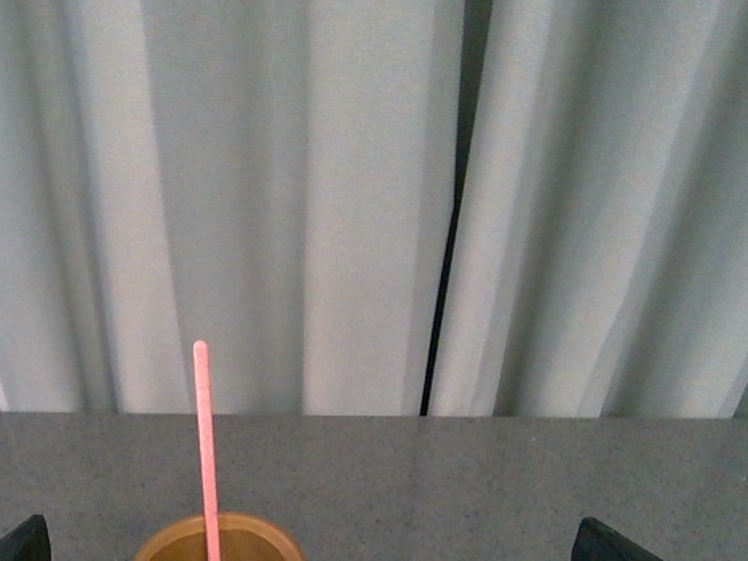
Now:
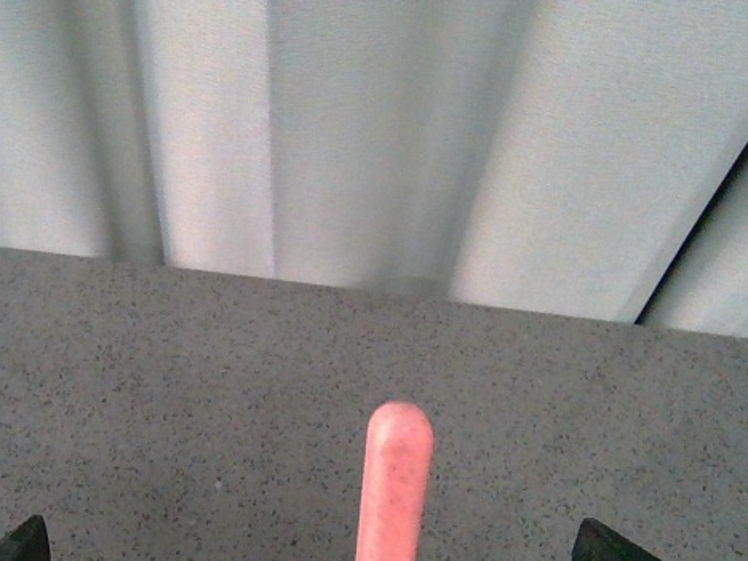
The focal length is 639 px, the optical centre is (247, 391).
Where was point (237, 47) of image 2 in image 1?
[157, 281]
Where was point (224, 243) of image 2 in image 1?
[157, 393]
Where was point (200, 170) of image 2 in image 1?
[140, 349]
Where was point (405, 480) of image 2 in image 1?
[205, 358]
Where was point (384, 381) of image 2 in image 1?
[261, 458]
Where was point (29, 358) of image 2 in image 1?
[37, 467]
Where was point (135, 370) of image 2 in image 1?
[106, 467]
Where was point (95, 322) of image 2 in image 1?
[78, 445]
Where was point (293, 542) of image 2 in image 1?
hidden
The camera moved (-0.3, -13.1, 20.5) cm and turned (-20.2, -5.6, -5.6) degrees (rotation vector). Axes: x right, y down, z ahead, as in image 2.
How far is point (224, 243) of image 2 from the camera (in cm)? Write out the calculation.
Match in image 1: (157, 393)
Lens distortion: small
Corrected for the turn = (157, 393) rotated by (20.2, 5.6, 5.6) degrees = (229, 153)
Shift in y = 153 − 243 = -90 px
Pixels from centre = 153 − 391 = -238 px
Depth = (focal length × move down − pixels from centre × move ahead) ÷ shift = (639 × (-13.1) − (-238) × 20.5) ÷ (-90) = (-8370.9 − (-4879)) ÷ (-90) = -3491.9 ÷ (-90) = 38.8 cm
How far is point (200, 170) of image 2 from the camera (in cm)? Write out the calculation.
Match in image 1: (140, 349)
Lens distortion: small
Corrected for the turn = (140, 349) rotated by (20.2, 5.6, 5.6) degrees = (214, 101)
Shift in y = 101 − 170 = -69 px
Pixels from centre = 101 − 391 = -290 px
Depth = (focal length × move down − pixels from centre × move ahead) ÷ shift = (639 × (-13.1) − (-290) × 20.5) ÷ (-69) = (-8370.9 − (-5945)) ÷ (-69) = -2425.9 ÷ (-69) = 35.2 cm
